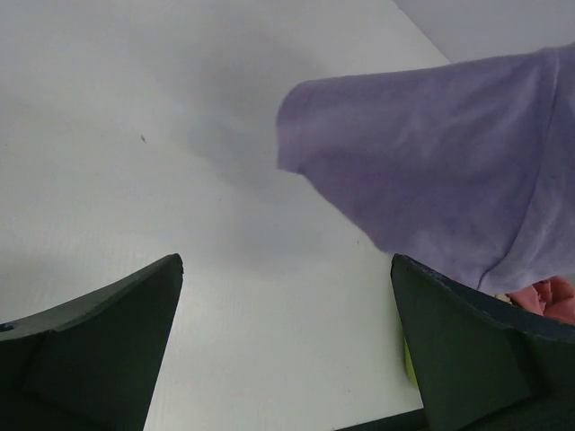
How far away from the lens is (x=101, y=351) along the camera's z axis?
0.086m

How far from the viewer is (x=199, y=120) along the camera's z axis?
34.2 centimetres

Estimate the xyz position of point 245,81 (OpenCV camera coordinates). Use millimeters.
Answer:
(-44, -150, 386)

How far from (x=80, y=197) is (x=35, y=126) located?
5.9 cm

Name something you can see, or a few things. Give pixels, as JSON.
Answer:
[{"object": "hanging lavender cloth", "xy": [440, 170]}]

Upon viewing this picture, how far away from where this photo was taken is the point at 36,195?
251 mm

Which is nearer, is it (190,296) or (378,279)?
(190,296)

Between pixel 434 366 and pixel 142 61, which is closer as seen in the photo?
pixel 434 366

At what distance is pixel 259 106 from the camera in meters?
0.394

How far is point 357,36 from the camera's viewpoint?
547mm

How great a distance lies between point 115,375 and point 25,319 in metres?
0.027

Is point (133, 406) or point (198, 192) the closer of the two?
point (133, 406)

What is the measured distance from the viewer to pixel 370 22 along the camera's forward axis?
0.581 m

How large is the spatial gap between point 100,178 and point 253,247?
157 mm

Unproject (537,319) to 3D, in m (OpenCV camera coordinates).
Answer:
(0.057, 0.023, 0.078)

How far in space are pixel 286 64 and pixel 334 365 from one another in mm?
373

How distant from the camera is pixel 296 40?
1.474 feet

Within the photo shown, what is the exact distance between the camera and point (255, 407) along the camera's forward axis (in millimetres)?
351
